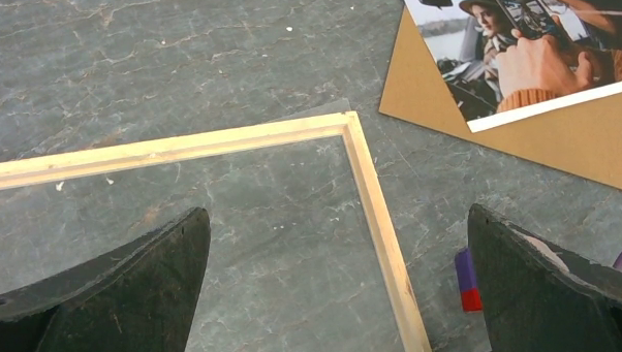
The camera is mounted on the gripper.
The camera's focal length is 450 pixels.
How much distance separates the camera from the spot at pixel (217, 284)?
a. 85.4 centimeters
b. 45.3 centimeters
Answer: b
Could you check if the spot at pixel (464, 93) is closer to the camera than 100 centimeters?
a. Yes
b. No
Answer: a
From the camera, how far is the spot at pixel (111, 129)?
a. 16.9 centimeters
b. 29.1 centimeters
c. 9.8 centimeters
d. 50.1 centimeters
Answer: d
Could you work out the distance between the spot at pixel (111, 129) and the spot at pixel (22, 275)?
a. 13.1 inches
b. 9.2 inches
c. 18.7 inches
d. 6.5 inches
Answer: d
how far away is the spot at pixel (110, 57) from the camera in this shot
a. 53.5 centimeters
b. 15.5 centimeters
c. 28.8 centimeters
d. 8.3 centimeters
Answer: a
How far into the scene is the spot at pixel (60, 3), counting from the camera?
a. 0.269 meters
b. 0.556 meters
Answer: b
